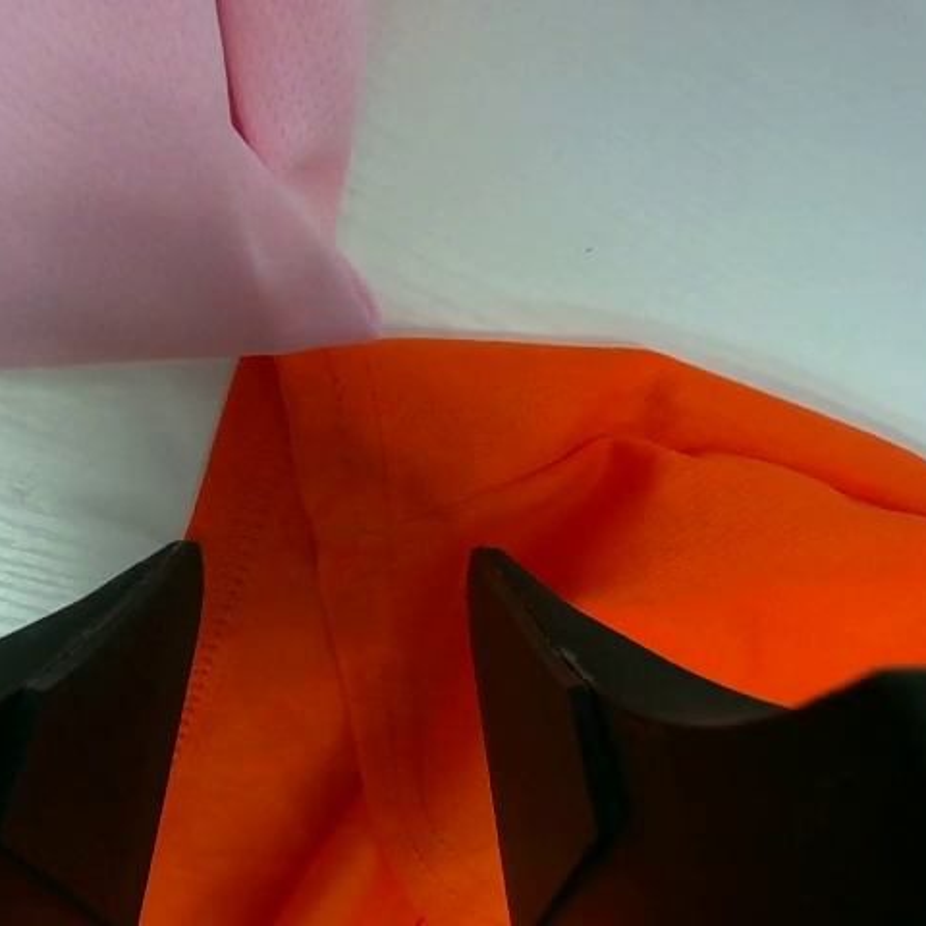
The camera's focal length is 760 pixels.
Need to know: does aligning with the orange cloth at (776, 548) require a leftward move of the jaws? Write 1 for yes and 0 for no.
0
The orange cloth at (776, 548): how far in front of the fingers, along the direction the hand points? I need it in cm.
Approx. 1.1 cm
